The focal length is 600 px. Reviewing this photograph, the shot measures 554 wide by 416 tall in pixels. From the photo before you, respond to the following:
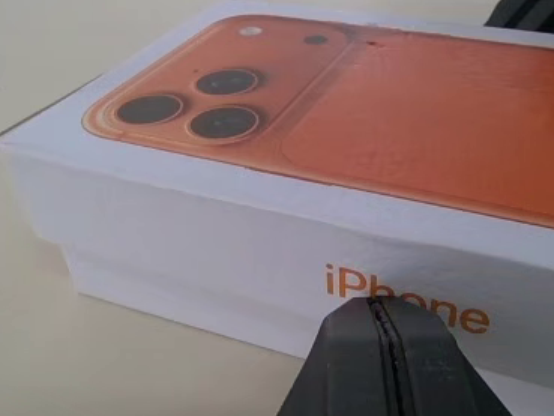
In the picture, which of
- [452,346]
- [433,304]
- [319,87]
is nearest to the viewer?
[452,346]

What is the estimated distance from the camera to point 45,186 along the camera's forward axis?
13.0 centimetres

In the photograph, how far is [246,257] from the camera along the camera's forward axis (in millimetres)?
112

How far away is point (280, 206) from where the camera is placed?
102mm

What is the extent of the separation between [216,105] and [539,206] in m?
0.07

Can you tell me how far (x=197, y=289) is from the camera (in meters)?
0.13

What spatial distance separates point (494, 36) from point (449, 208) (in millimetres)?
80

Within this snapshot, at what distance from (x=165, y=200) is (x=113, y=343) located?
0.05 meters

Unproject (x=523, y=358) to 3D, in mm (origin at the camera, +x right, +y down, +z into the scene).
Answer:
(41, 25, 95)

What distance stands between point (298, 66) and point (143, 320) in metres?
0.07

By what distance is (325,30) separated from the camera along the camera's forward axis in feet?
0.56

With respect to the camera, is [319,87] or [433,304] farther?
[319,87]

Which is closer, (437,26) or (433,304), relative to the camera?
(433,304)

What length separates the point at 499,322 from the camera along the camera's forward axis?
9.3 centimetres

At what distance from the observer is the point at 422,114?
0.12 meters

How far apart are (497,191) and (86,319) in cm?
10.2

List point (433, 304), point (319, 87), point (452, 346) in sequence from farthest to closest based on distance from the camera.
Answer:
point (319, 87)
point (433, 304)
point (452, 346)

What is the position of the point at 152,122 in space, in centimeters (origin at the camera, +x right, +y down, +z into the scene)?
(-2.7, -1.8, 13.3)

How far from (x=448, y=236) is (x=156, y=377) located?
0.241ft

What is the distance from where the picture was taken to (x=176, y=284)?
0.13 m

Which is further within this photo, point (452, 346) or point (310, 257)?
point (310, 257)

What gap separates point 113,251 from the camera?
0.434 ft

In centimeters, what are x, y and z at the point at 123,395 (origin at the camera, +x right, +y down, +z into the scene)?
(-3.3, 4.0, 12.6)
